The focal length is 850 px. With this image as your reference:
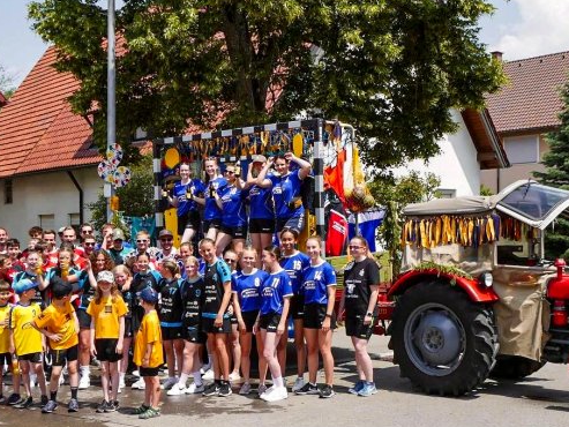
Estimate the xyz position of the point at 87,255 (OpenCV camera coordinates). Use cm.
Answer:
(-248, 53, 1059)

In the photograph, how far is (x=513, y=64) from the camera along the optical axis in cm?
4439

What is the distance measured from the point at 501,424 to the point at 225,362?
3217 millimetres

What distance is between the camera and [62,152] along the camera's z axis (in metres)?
26.2

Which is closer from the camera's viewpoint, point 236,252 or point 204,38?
point 236,252

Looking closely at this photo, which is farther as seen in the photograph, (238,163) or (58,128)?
(58,128)

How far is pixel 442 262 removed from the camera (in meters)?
9.45

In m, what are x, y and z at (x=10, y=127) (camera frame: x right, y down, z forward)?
(-9.76, -3.06, 30.27)

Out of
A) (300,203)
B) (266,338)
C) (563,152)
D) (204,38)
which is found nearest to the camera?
(266,338)

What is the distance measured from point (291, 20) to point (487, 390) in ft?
26.2

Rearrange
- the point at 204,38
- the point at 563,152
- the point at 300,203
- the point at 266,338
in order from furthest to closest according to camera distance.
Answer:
the point at 563,152 > the point at 204,38 > the point at 300,203 > the point at 266,338

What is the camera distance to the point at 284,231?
997 centimetres

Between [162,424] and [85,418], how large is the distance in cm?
85

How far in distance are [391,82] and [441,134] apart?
184cm

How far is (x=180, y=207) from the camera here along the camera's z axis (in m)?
12.6

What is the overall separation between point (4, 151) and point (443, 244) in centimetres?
2290

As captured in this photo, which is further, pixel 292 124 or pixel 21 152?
pixel 21 152

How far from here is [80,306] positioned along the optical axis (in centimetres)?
969

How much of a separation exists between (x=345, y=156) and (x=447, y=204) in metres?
2.81

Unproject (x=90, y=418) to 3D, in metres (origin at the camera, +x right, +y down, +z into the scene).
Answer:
(-1.94, 2.05, 8.32)

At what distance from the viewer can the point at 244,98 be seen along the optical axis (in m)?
17.1

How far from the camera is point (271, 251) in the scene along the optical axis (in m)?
10.3

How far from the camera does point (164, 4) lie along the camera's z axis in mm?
15635
